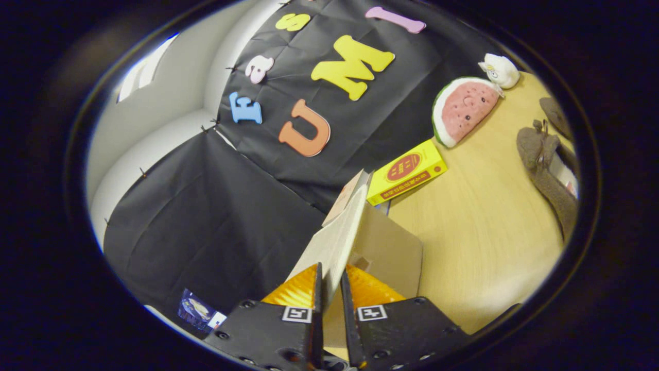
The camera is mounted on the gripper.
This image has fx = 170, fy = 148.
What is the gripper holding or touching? It seems to have the edge of a cardboard piece between its fingers.
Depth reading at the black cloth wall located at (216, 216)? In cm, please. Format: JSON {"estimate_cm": 82.4}
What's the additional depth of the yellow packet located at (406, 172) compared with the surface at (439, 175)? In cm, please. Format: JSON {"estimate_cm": 5.9}
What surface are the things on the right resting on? They are resting on a light wooden tabletop.
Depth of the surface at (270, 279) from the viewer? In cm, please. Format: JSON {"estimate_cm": 81.8}
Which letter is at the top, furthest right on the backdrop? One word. I
